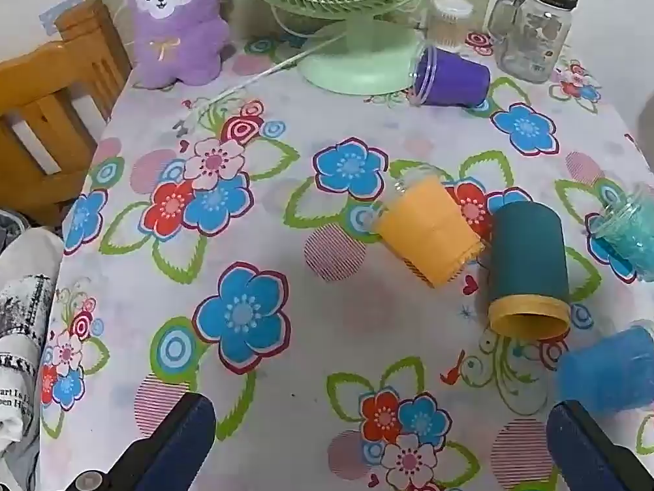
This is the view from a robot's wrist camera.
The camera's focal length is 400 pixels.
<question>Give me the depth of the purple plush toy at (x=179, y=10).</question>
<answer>35.8 centimeters</answer>
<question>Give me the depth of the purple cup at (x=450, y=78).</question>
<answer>39.2 centimeters</answer>
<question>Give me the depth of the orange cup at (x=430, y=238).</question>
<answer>30.1 centimeters</answer>
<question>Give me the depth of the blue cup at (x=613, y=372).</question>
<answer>25.4 centimeters</answer>
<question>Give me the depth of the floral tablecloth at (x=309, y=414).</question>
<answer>29.1 centimeters</answer>
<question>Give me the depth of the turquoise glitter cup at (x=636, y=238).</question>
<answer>31.8 centimeters</answer>
